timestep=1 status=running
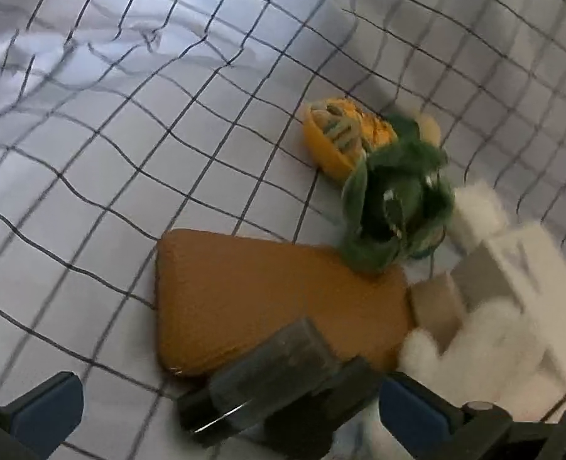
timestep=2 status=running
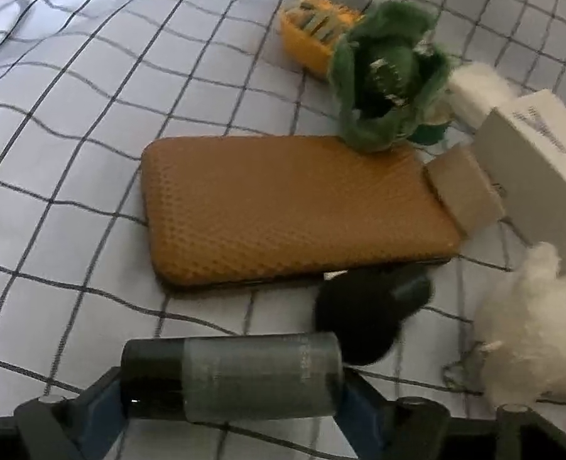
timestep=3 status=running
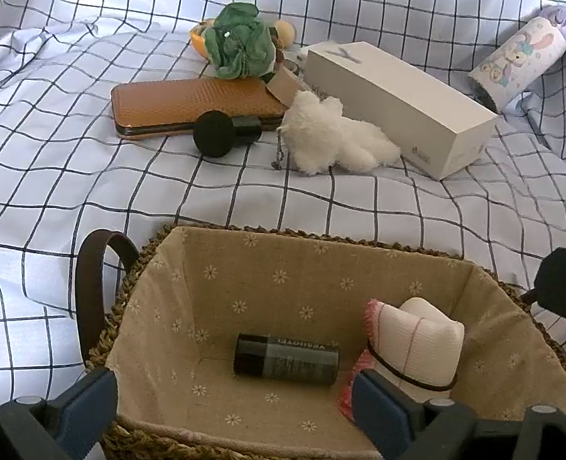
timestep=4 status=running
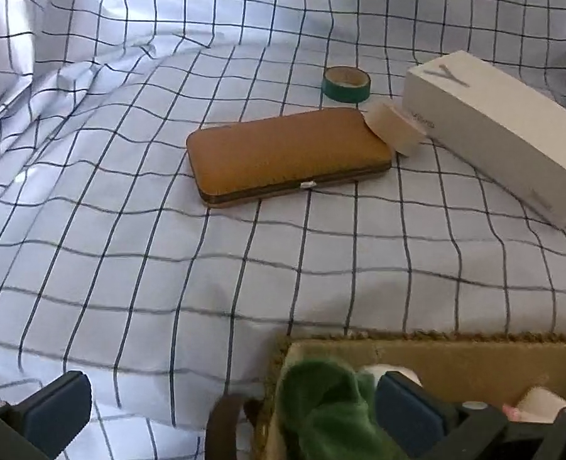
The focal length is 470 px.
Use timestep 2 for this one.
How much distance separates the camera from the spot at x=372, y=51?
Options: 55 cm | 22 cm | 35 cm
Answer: 22 cm
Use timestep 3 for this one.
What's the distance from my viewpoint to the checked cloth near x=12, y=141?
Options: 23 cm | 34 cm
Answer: 34 cm
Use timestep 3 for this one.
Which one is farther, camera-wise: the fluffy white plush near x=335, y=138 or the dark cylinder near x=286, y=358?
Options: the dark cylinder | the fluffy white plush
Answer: the fluffy white plush
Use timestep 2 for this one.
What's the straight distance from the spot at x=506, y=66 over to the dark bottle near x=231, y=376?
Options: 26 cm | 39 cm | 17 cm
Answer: 39 cm
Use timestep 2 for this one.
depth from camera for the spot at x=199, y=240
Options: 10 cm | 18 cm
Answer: 18 cm
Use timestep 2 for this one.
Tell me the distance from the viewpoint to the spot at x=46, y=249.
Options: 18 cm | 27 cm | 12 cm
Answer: 18 cm
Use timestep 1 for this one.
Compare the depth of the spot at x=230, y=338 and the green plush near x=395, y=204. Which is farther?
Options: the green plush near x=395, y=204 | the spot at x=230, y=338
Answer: the green plush near x=395, y=204
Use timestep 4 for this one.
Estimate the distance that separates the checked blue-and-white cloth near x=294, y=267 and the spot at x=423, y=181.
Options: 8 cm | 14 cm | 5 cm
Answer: 14 cm
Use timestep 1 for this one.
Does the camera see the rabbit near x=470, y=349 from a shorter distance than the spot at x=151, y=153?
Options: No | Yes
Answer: Yes
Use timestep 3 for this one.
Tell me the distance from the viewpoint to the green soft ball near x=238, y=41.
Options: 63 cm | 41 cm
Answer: 41 cm
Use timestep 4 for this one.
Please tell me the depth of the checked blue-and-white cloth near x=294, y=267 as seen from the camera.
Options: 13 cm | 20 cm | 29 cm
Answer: 29 cm
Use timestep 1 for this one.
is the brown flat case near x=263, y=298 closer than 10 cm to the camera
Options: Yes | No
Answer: No
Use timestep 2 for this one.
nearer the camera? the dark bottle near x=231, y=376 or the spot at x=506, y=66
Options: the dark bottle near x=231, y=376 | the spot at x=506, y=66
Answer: the dark bottle near x=231, y=376
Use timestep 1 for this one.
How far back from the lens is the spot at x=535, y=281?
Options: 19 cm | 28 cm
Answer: 28 cm
